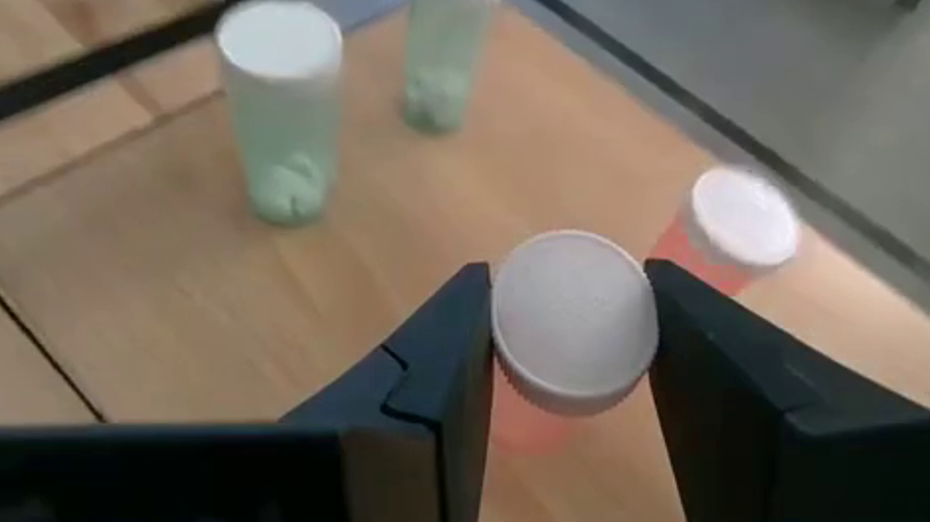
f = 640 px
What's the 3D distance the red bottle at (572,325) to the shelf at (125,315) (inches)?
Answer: 4.9
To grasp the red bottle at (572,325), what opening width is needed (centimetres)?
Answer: 2.3
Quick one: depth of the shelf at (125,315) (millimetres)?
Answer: 157
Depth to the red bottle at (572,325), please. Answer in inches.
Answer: 3.5
